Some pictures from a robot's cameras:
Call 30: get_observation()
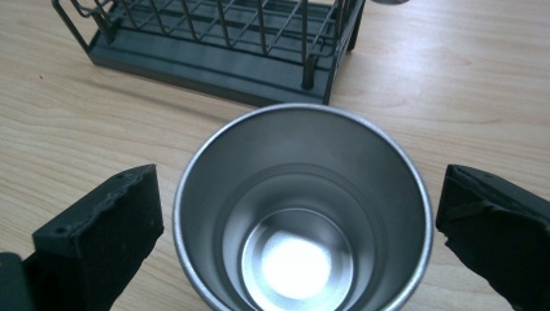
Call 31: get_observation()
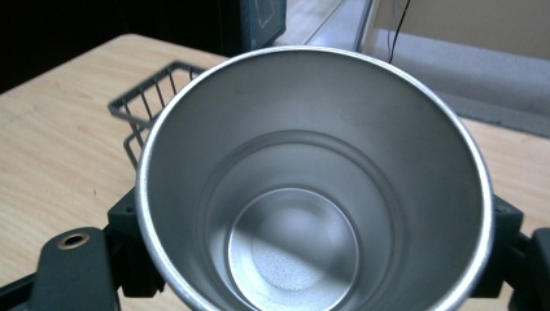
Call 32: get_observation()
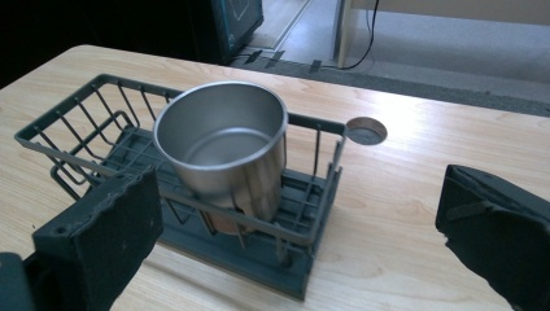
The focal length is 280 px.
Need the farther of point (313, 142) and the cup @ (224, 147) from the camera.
Point (313, 142)

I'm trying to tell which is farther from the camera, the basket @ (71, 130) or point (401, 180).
Point (401, 180)

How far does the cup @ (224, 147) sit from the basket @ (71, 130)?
14.1 centimetres

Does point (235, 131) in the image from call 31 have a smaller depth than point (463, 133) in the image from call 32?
Yes

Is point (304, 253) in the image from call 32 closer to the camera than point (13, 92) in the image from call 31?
Yes

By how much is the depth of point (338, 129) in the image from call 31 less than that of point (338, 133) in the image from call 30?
2.5 centimetres

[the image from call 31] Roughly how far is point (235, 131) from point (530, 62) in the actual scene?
262.2 centimetres

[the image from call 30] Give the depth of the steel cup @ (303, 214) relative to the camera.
14.6 centimetres

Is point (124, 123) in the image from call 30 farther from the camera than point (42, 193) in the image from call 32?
No

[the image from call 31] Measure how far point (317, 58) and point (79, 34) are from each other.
137.1 centimetres

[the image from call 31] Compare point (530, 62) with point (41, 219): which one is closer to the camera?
Point (41, 219)

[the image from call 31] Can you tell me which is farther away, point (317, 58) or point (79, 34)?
Point (79, 34)

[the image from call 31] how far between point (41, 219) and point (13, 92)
27.5 centimetres

